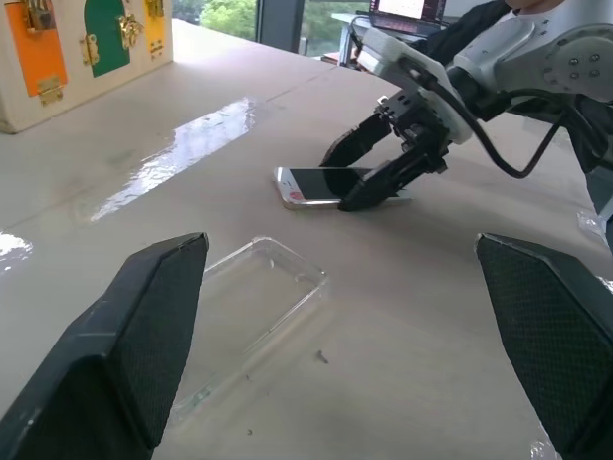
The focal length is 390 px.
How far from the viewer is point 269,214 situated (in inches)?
11.52

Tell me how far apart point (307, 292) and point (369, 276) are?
0.044 meters

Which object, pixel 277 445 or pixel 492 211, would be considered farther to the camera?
pixel 492 211

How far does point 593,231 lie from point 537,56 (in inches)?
7.09

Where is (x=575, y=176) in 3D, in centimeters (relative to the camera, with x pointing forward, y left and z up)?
(42.8, -29.8, 5.9)

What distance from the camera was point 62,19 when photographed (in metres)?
0.340

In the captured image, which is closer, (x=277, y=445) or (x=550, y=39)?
(x=277, y=445)

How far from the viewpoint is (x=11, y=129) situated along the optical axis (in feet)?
1.068

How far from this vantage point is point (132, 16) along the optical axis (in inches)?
16.76

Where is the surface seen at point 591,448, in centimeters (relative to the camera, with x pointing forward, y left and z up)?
(6.2, -4.6, -3.5)

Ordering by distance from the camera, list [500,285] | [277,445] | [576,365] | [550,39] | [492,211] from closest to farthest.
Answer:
1. [576,365]
2. [500,285]
3. [277,445]
4. [550,39]
5. [492,211]

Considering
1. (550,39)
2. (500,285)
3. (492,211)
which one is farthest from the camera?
(492,211)

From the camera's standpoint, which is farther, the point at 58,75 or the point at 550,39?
the point at 58,75

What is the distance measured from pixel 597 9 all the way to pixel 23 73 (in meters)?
0.419

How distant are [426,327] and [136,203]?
0.213 m

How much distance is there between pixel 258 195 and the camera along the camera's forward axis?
311 mm

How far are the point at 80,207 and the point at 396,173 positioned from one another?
227mm

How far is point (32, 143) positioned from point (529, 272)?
381 mm

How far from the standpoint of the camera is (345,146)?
0.339 meters

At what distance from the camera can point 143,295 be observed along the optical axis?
6.5 cm

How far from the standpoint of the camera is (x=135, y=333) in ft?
0.205

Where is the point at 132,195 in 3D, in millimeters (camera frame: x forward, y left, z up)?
(288, 128, 25)

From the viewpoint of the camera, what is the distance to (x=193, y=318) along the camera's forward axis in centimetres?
9.1
